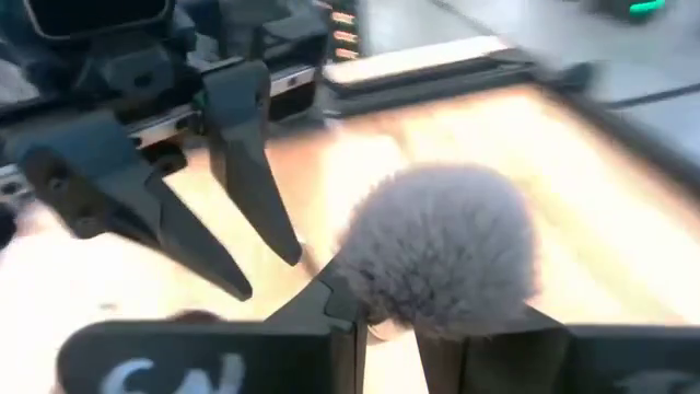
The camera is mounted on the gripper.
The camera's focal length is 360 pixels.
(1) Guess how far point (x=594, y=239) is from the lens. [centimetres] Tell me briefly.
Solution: The distance between the lens and point (x=594, y=239) is 34.4 centimetres.
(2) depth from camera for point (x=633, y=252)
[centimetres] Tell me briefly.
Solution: Measured from the camera, point (x=633, y=252) is 32.9 centimetres away.
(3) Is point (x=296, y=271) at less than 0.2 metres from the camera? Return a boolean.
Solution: false
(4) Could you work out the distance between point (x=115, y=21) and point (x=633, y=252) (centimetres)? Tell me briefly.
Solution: As the crow flies, point (x=115, y=21) to point (x=633, y=252) is 42.2 centimetres.
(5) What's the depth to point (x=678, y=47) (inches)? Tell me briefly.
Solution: From where the picture was taken, point (x=678, y=47) is about 94.0 inches away.
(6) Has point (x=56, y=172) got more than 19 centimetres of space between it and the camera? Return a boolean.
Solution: false
